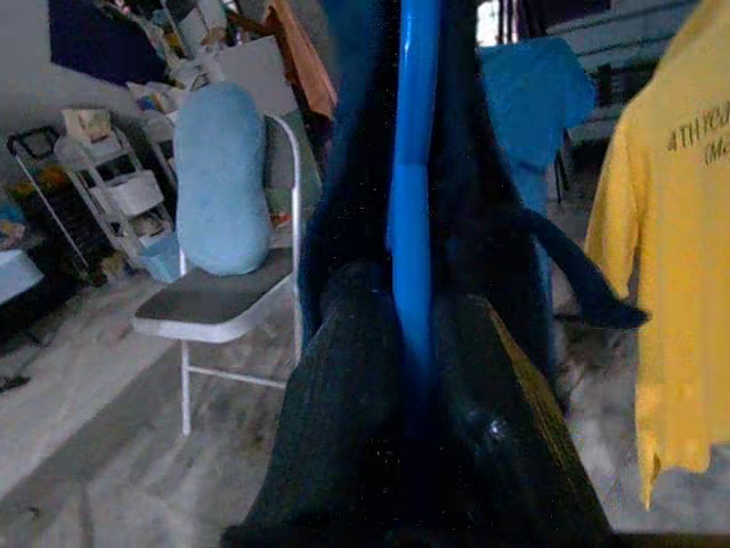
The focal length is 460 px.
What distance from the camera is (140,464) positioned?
1184mm

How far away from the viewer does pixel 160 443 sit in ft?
4.037

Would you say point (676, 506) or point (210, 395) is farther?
point (210, 395)

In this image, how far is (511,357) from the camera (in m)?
0.067

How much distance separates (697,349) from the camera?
57.7 centimetres

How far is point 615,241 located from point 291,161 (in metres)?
0.697

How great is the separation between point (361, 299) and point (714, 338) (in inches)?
26.29

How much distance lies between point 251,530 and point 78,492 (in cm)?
140.9

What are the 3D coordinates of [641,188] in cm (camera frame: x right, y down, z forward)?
(29.3, -8.4, 48.8)

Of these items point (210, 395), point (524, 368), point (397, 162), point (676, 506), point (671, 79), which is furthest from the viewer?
point (210, 395)

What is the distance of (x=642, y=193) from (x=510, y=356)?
1.680 ft

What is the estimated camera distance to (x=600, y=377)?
102.7cm

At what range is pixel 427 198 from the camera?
8.7 cm

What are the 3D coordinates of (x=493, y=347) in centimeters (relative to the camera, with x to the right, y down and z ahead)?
(1.9, 1.2, 6.8)

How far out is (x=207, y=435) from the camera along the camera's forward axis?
120.9 centimetres

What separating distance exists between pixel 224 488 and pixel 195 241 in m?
0.569

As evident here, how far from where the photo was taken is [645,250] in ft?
1.687

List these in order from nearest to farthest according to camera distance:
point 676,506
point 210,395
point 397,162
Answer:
point 397,162 < point 676,506 < point 210,395

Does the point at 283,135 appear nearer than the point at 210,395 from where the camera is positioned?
Yes

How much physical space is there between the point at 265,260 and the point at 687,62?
862 millimetres

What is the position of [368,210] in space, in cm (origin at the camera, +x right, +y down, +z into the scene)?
(0.1, -1.3, 10.6)

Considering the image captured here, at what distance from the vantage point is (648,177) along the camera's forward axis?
0.486 metres
